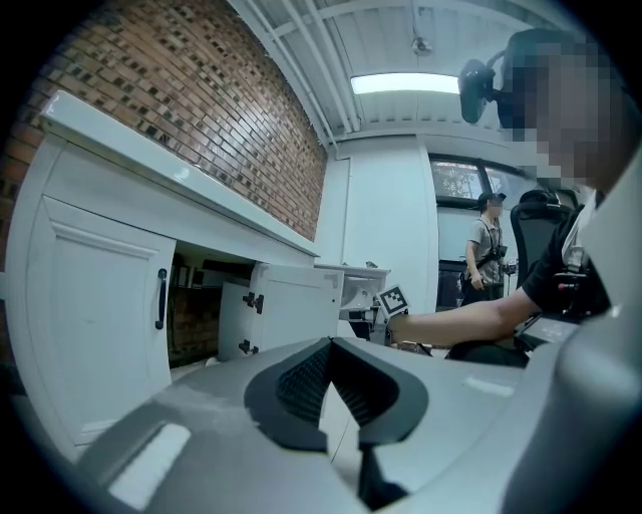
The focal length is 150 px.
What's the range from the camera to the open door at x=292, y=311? about 40.2cm
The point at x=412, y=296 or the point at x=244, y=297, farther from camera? the point at x=412, y=296
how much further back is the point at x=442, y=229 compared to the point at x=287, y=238 about 92.2cm
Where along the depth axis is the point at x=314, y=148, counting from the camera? about 154.8cm
